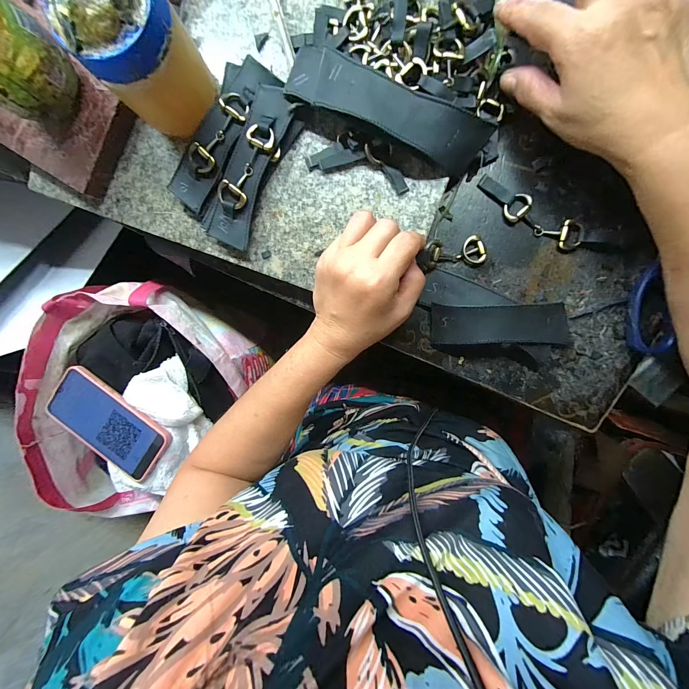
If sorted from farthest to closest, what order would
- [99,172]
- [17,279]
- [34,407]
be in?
[17,279] → [34,407] → [99,172]

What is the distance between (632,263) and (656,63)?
5.63 inches

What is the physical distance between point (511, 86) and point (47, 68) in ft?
1.204

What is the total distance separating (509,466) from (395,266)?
284mm

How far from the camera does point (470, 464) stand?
0.323 metres

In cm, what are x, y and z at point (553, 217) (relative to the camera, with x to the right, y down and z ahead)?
(18.8, -11.4, 26.7)

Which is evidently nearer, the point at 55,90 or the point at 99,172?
the point at 55,90

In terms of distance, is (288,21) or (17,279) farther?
(17,279)

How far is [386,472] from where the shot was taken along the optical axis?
0.915 ft

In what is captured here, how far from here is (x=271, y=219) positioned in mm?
283

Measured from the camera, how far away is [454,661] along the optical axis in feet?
0.493

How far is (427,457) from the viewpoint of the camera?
31.8cm

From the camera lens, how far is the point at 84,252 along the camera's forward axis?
2.183 ft

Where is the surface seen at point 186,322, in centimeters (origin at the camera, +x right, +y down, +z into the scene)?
(-20.8, -2.9, 39.0)

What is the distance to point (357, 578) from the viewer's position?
0.621 feet

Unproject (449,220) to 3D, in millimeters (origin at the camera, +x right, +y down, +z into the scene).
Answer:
(99, -117, 280)

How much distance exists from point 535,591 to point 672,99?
31.1 cm

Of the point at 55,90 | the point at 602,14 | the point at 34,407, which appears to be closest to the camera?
the point at 602,14

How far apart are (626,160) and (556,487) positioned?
0.785 metres

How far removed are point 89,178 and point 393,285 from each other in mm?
306

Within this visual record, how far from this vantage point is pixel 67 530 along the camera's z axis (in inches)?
18.81

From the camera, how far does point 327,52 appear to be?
0.236 m

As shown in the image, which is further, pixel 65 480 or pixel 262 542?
pixel 65 480
